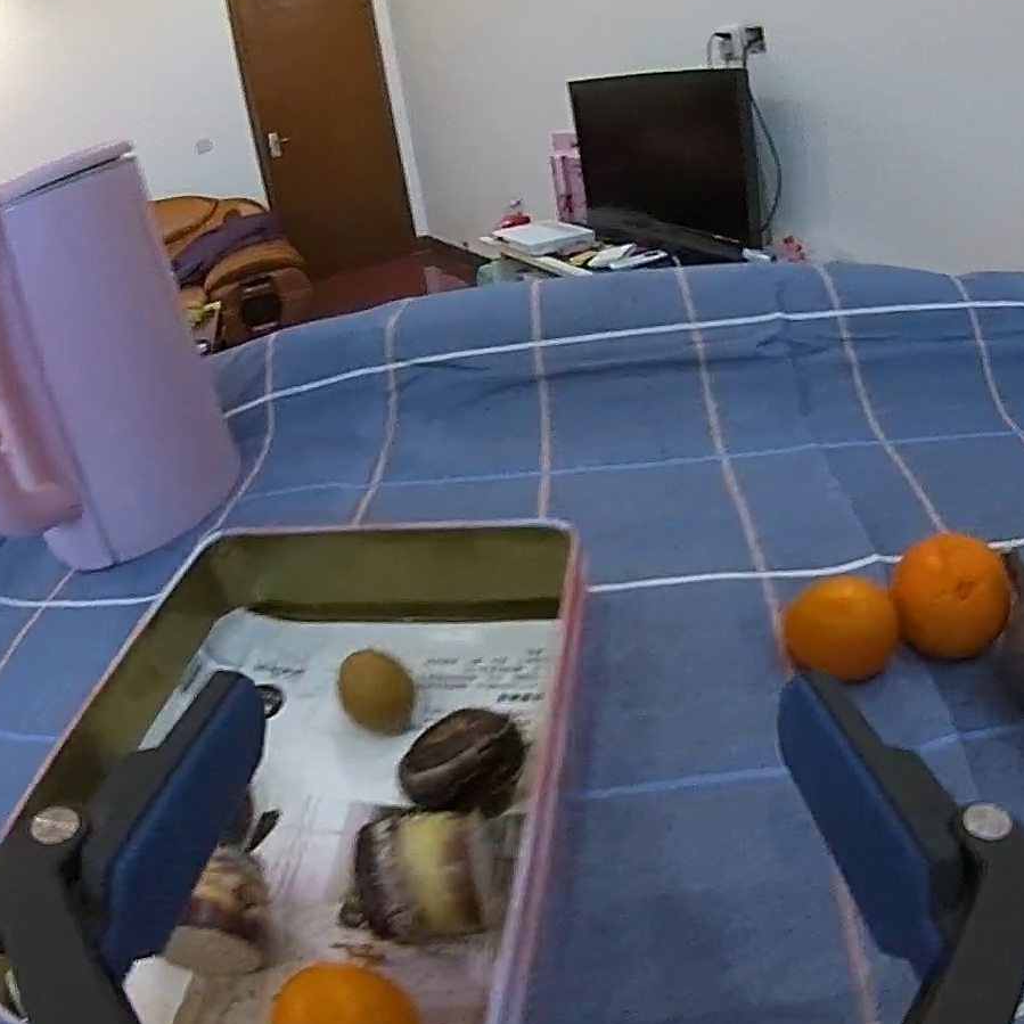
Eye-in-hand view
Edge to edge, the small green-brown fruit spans 3 cm.
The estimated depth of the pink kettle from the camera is 29 cm.
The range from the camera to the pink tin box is 14 cm.
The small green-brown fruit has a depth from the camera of 22 cm.
